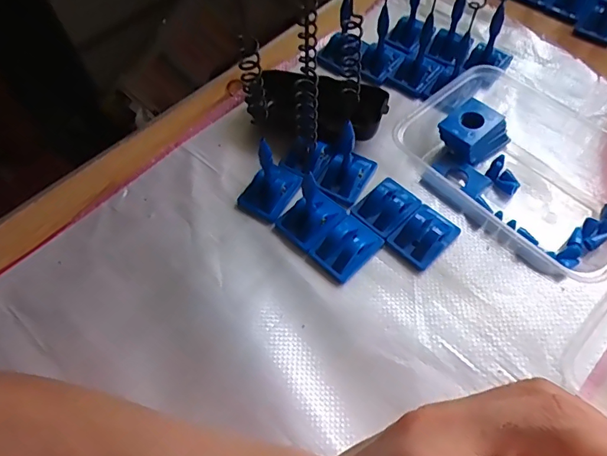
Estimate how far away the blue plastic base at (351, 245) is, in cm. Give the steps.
Opposite edges: (368, 227), (325, 271)
Actual size ≈ 4.3 cm
Apparent size = √((368 - 325)² + (271 - 227)²) = 62 px
Focal length ≈ 460 px
Depth = focal length × actual size / apparent size = 460 × 4.3 / 62 = 31.9 cm
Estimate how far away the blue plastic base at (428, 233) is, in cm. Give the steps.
Opposite edges: (403, 258), (445, 218)
Actual size ≈ 4.1 cm
Apparent size = √((445 - 403)² + (258 - 218)²) = 58 px
Depth = focal length × actual size / apparent size = 460 × 4.1 / 58 = 32.5 cm
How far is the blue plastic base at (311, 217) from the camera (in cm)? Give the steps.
Opposite edges: (284, 236), (328, 196)
Actual size ≈ 4.2 cm
Apparent size = √((328 - 284)² + (236 - 196)²) = 59 px
Depth = focal length × actual size / apparent size = 460 × 4.2 / 59 = 32.7 cm
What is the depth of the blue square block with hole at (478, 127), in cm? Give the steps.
Opposite edges: (453, 154), (502, 114)
Actual size ≈ 4.9 cm
Apparent size = √((502 - 453)² + (154 - 114)²) = 63 px
Depth = focal length × actual size / apparent size = 460 × 4.9 / 63 = 35.8 cm
